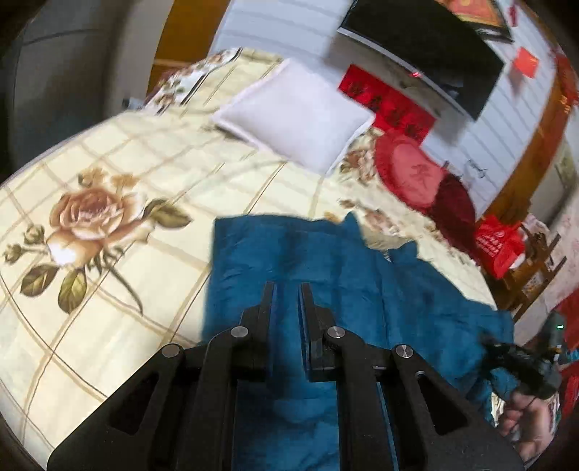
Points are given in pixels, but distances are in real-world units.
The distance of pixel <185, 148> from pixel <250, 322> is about 0.460 m.
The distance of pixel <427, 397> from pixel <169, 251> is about 0.276 m.
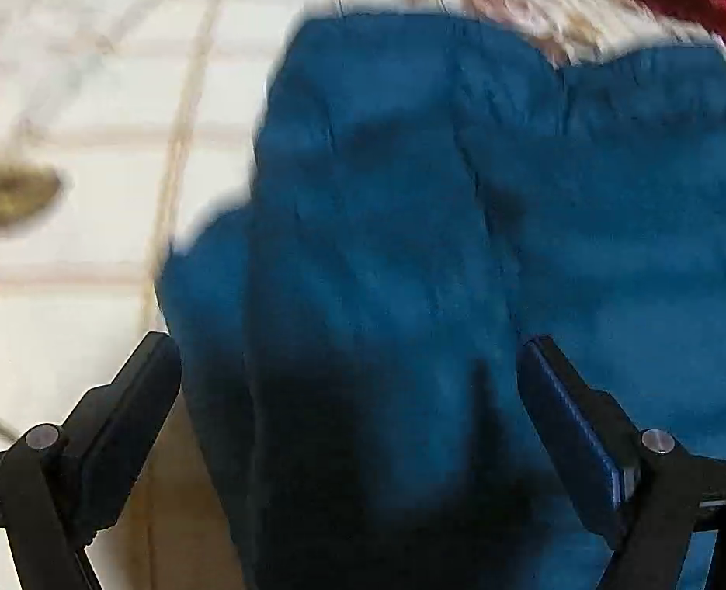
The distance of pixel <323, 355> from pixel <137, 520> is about 0.097 m.
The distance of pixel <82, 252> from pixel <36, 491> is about 0.169 m.
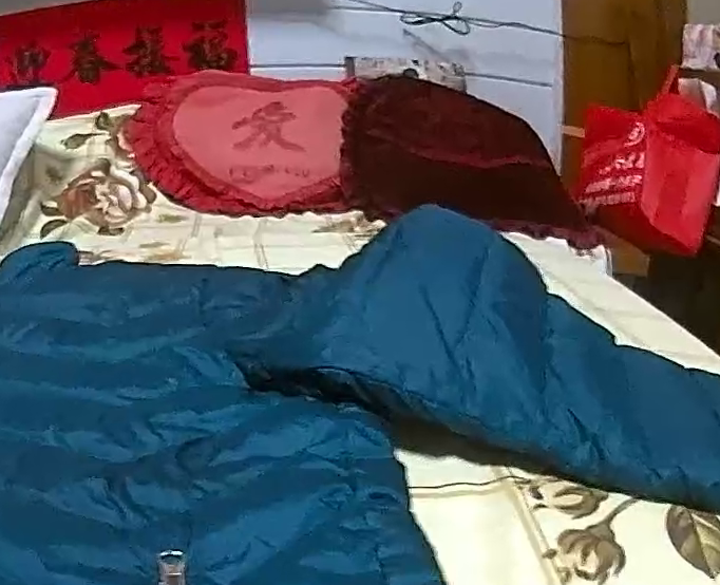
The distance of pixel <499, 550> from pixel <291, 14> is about 1.135 m.
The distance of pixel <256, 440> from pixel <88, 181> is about 0.887 m.
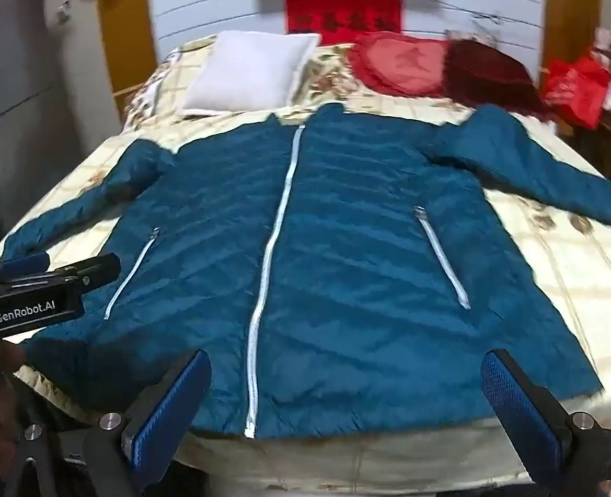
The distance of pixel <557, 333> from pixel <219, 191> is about 0.460 m.
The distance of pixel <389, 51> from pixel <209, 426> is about 1.296 m.
